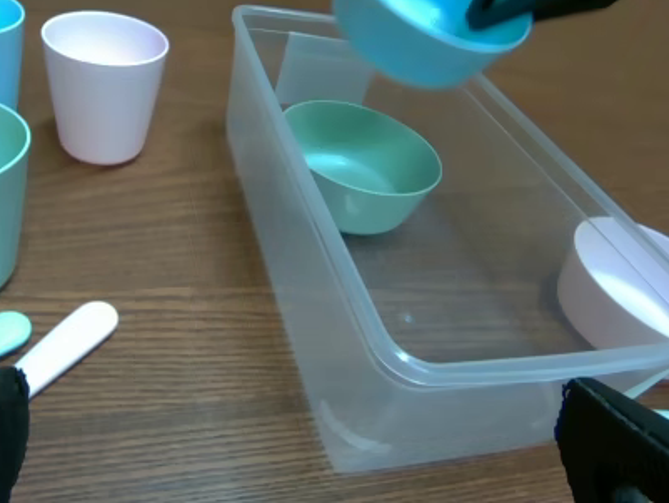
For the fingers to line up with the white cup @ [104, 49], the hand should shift 0.13 m left.
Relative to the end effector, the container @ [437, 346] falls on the right.
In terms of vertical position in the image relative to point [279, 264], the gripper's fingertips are further down.
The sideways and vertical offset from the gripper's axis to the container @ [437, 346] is 0.08 m right and 0.15 m down.
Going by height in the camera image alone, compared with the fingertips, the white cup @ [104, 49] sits higher.
